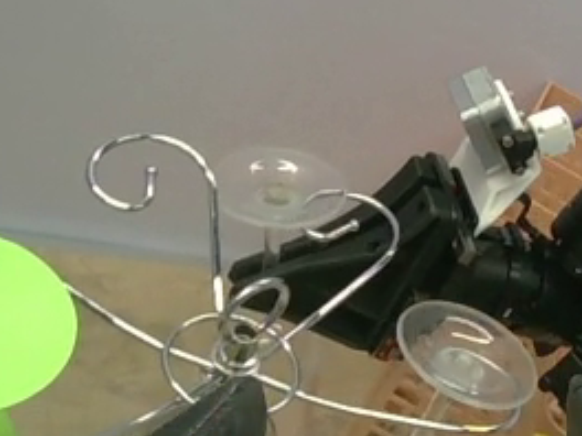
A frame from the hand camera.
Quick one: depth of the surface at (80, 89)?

778 millimetres

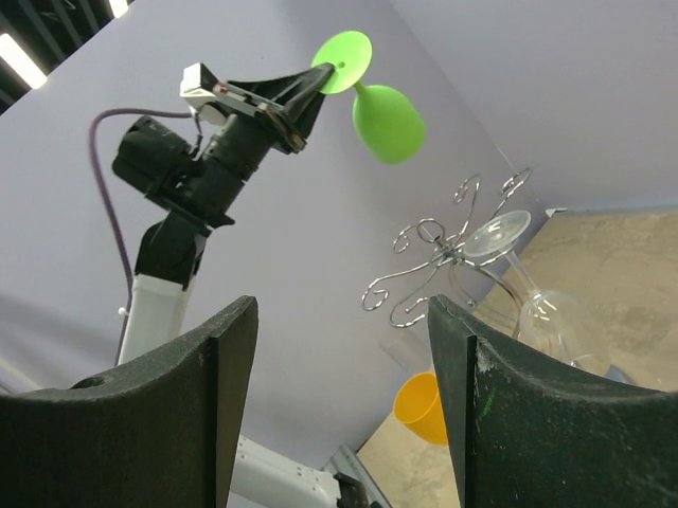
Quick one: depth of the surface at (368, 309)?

896 millimetres

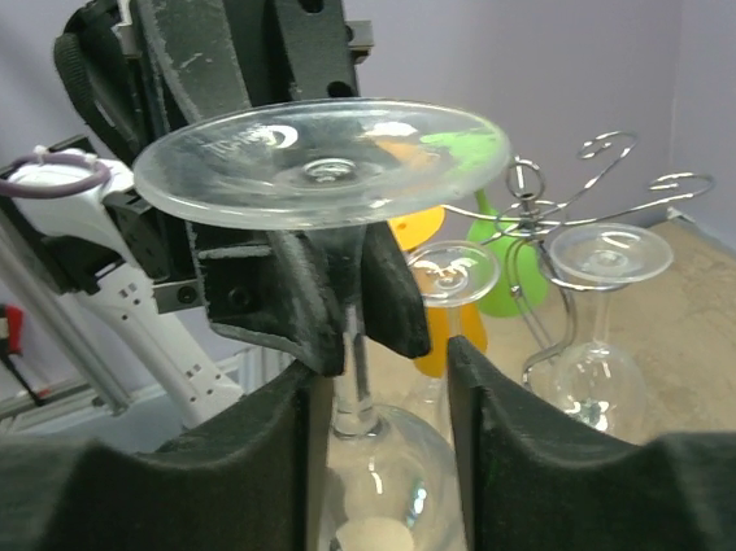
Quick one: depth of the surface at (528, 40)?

730 millimetres

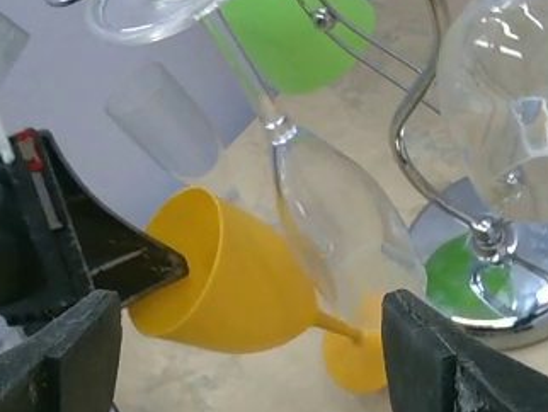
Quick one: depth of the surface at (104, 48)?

688 millimetres

